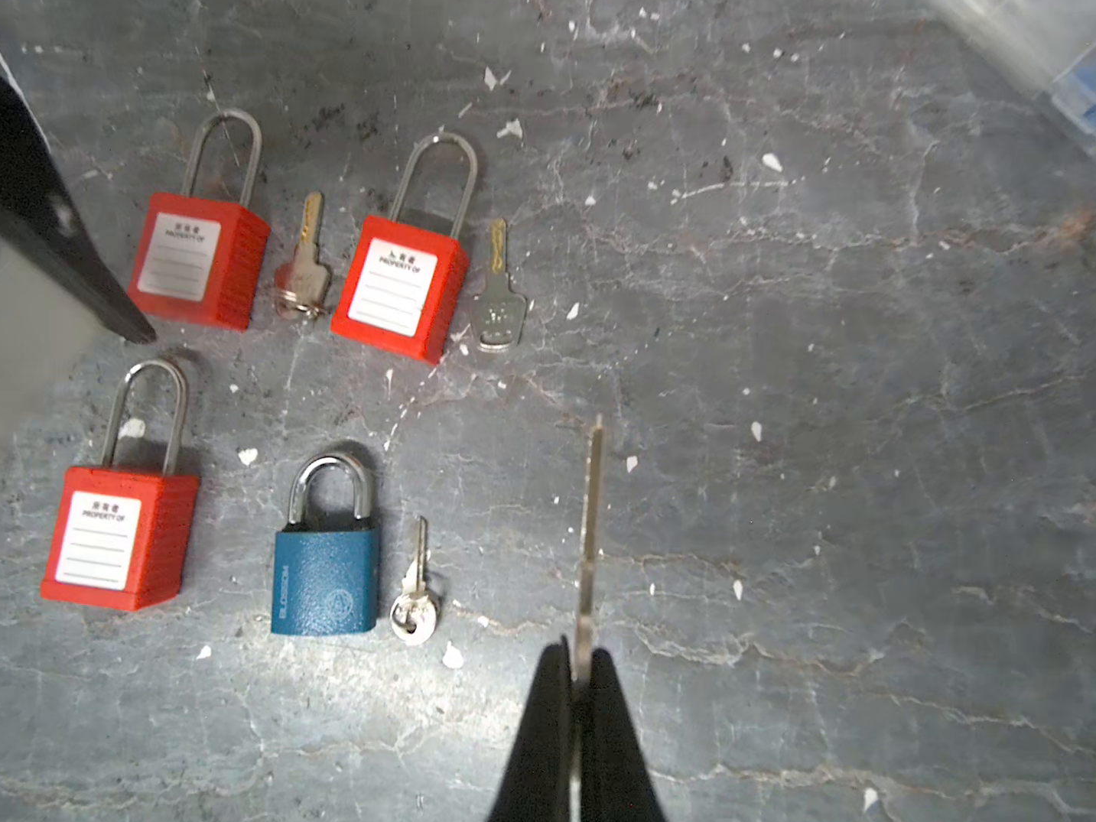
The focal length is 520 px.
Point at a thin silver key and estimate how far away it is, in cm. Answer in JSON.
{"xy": [416, 608], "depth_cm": 19.9}
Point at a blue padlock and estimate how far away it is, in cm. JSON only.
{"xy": [324, 589], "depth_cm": 19.0}
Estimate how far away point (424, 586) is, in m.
0.199
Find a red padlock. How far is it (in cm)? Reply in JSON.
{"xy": [202, 248], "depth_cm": 20.3}
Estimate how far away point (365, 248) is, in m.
0.200
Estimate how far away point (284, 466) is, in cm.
21.1
